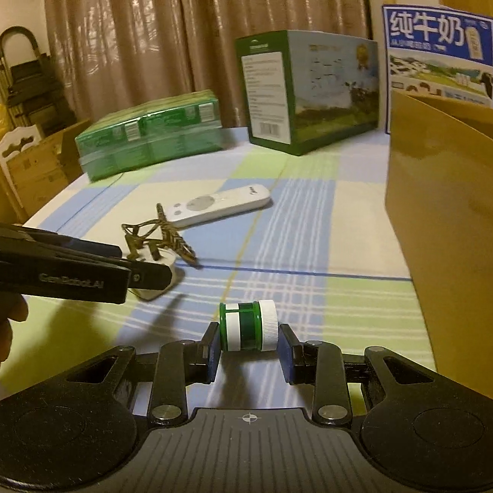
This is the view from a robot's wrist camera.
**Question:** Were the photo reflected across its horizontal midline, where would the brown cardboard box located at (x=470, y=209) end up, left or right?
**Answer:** right

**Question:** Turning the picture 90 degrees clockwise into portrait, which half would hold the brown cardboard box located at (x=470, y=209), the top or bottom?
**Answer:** bottom

